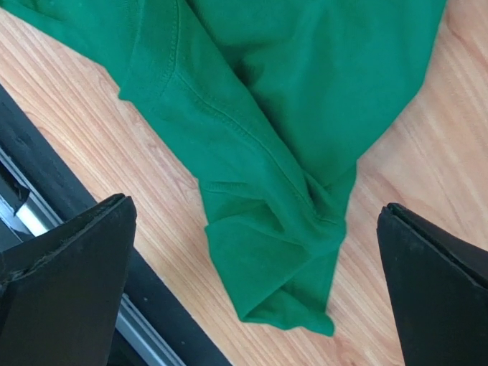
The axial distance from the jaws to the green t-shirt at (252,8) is 139 mm.
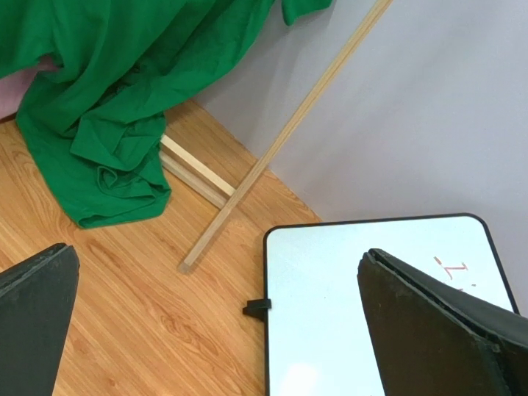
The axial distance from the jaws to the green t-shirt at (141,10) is 415 mm.
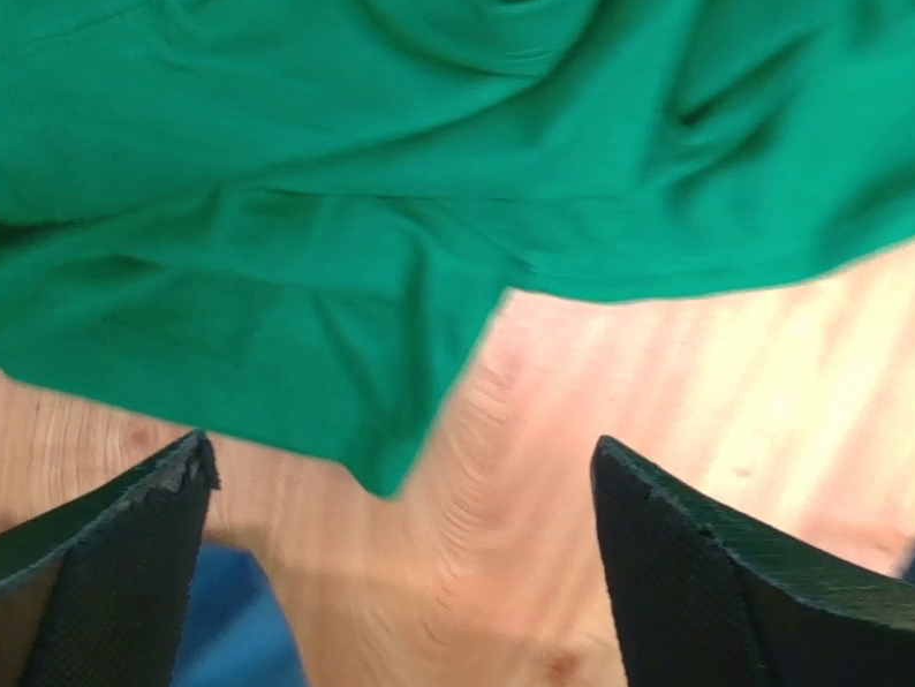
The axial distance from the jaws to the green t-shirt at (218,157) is 87 mm.
